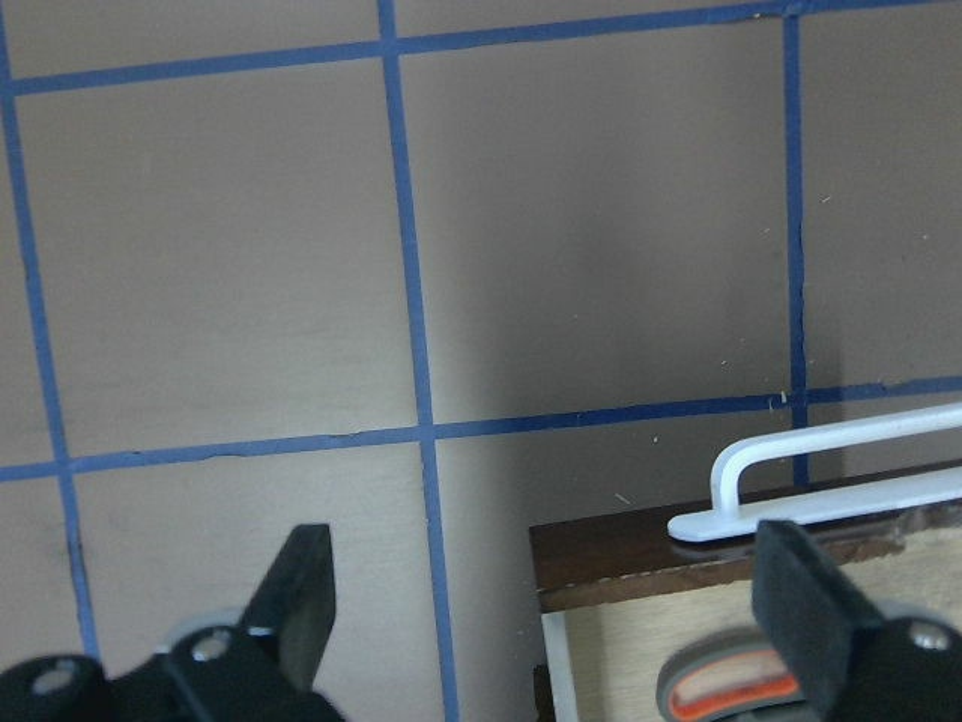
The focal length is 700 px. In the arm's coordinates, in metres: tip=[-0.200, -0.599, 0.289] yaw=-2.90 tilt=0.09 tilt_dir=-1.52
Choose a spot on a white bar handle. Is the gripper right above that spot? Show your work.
White bar handle: at (729, 519)
Spot straight below the gripper: (514, 366)
Offset right in the picture ≈ 0.084 m
Offset up in the picture ≈ -0.043 m
Picture right, in the arm's axes = (cos(yaw), sin(yaw)) = (cos(-2.90), sin(-2.90)) = (-0.971, -0.239)
Picture up, in the arm's axes = (-sin(yaw), cos(yaw)) = (0.239, -0.971)
Move = offset right × picture right + offset up × picture up = 0.084 × (-0.971, -0.239) + (-0.043) × (0.239, -0.971) = (-0.092, 0.022) m
Goal = tip + move = (-0.200, -0.599) + (-0.092, 0.022) = (-0.292, -0.577) m
Length of the move = √((-0.092)² + 0.022²) = 0.095 m
Lined up (within 0.02 m)? 0.095 ≥ 0.02, so no
